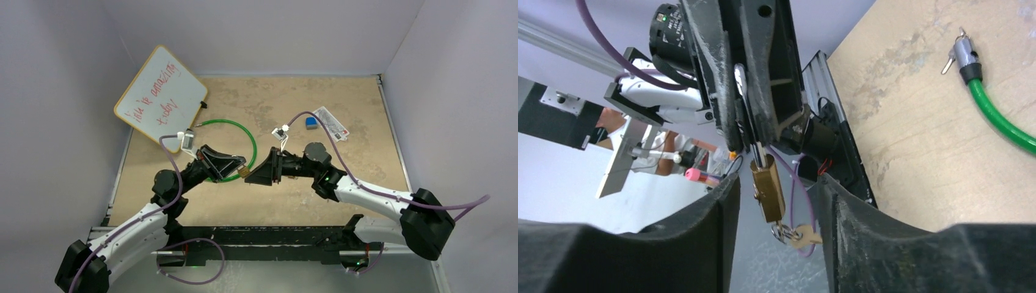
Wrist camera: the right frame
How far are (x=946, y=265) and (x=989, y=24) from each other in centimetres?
39.4

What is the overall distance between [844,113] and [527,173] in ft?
9.388

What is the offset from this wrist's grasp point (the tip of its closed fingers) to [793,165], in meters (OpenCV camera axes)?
(0.028, 0.016, 0.433)

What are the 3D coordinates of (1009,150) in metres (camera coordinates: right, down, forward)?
(0.222, 0.000, 0.256)

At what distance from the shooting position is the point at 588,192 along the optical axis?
240.4cm

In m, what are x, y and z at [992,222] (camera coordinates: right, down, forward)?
(0.199, 0.067, 0.248)

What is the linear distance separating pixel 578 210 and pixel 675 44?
2.716m

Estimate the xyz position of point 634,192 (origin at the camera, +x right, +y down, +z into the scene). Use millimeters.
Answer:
(-1481, 417, 2632)

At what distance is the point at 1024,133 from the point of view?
243 mm

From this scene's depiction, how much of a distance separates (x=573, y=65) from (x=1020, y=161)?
3.347 feet

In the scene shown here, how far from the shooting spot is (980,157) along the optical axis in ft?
0.904

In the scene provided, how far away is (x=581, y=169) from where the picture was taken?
2.476 m

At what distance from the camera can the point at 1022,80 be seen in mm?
266

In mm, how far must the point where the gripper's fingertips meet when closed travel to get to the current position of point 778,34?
89

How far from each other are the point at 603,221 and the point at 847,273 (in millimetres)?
2837

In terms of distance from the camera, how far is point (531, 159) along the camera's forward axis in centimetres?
229.3

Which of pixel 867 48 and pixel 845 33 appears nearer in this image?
pixel 867 48

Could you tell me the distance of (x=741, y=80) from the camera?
0.115m

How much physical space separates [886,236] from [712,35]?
4.97 inches

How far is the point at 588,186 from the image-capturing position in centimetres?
243.4

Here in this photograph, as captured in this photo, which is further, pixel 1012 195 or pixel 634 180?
pixel 634 180

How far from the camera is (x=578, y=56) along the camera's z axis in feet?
1.990

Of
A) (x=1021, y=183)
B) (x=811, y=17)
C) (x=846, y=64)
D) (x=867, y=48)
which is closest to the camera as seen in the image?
(x=1021, y=183)

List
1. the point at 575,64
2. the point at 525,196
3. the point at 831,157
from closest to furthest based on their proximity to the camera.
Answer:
the point at 831,157, the point at 575,64, the point at 525,196

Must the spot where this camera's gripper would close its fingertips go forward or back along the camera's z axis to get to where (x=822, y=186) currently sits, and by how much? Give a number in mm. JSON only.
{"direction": "back", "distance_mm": 22}

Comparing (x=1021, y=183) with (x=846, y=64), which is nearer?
(x=1021, y=183)

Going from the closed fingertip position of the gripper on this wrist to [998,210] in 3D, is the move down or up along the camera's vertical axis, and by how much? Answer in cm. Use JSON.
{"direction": "down", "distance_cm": 4.1}
